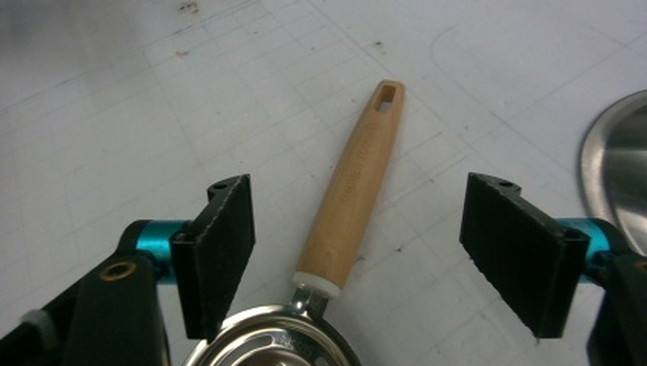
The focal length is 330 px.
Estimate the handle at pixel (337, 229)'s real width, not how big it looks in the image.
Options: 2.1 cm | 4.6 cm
2.1 cm
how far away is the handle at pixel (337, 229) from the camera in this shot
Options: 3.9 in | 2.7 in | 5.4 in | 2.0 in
5.4 in
